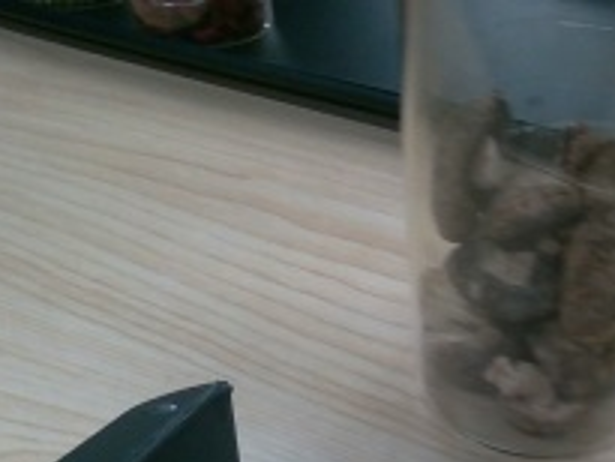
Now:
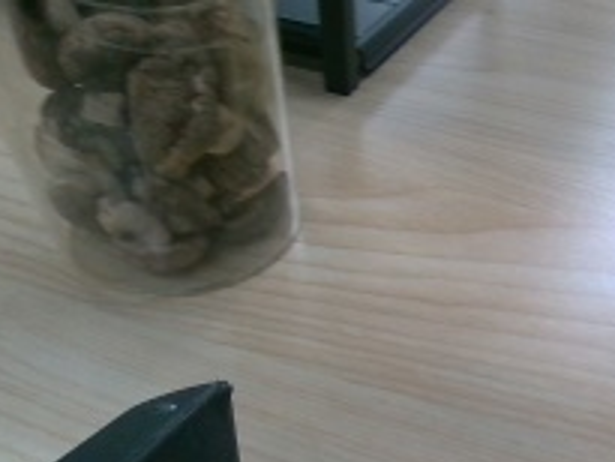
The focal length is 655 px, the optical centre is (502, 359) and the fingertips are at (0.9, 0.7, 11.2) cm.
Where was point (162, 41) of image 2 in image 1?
[609, 209]
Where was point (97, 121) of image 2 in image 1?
[512, 282]
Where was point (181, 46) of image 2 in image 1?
out of view
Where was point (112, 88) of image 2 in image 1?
[528, 248]
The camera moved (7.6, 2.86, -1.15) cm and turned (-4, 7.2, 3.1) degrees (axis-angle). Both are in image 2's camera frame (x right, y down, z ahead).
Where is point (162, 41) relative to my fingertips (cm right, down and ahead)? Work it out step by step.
In image 1: (609, 209)
Lens distortion: small
Without the rotation = (609, 209) rotated by (4, -7.2, -3.1) degrees = (517, 159)
Shift in x = 517 - 162 = 355 px
Pixels from centre = 517 - 502 = 15 px
Depth = (focal length × move right - pixels from centre × move ahead) / shift = (655 × 7.6 - 15 × (-1.15)) / 355 = (4978 - (-17.25)) / 355 = 4995.25 / 355 = 14.1 cm
Right of the camera = (x - centre x) × depth / focal length = (162 - 502) × 14.1 / 655 = -7.3 cm
Down from the camera = (y - centre y) × depth / focal length = (41 - 359) × 14.1 / 655 = -6.8 cm
From the fingertips = (right, down, depth) - fingertips = (-7.3, -6.8, 14.1) - (0.9, 0.7, 11.2) = (-8.2, -7.5, 2.9) cm
Between the fingers? no
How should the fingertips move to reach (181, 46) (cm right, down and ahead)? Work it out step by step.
In image 1: out of view, so can't triangulate
Depth ≈ 13.7 cm
Right of the camera = (x - centre x) × depth / focal length = (181 - 502) × 13.7 / 655 = -6.7 cm
Down from the camera = (y - centre y) × depth / focal length = (46 - 359) × 13.7 / 655 = -6.5 cm
From the fingertips = (right, down, depth) - fingertips = (-6.7, -6.5, 13.7) - (0.9, 0.7, 11.2) = (-7.6, -7.2, 2.5) cm
Between the fingers? no
